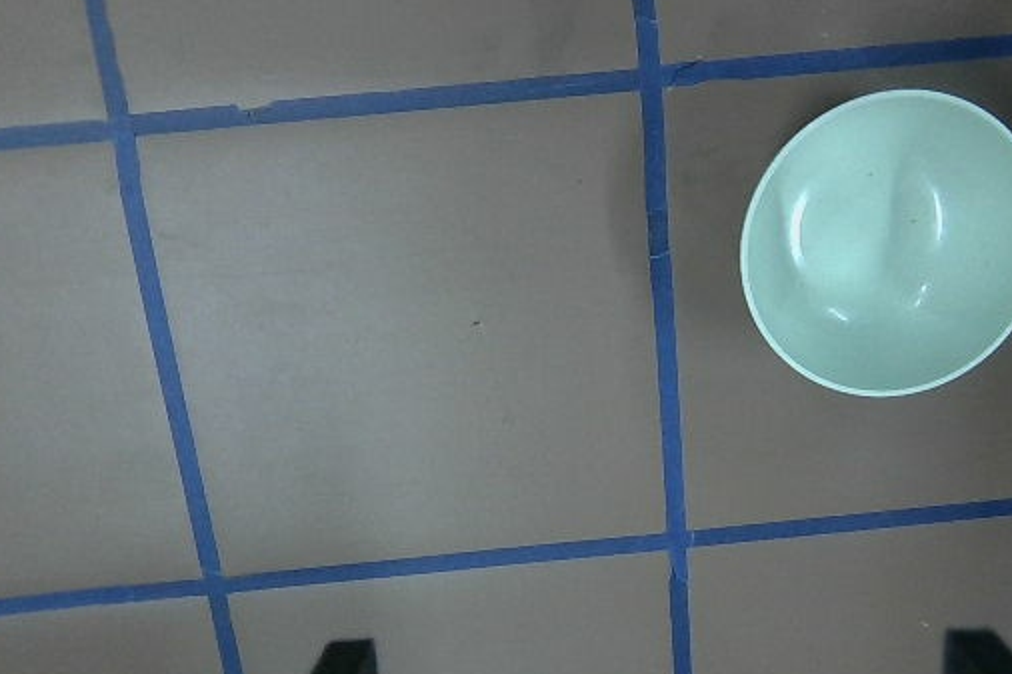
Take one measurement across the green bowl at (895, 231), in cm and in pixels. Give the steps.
True size ≈ 13.5 cm
Edges: (894, 91), (894, 395)
Apparent size = 395 - 91 = 304 px
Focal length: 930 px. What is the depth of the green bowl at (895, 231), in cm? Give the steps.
Distance from the camera = focal length * true size / apparent size = 930 * 13.5 / 304 = 41.3 cm
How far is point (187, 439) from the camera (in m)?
0.470
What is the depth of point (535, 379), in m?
0.470
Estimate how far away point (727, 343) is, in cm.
46.9
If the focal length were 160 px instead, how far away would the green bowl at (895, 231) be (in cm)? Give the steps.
Distance from the camera = focal length * true size / apparent size = 160 * 13.5 / 304 = 7.1 cm
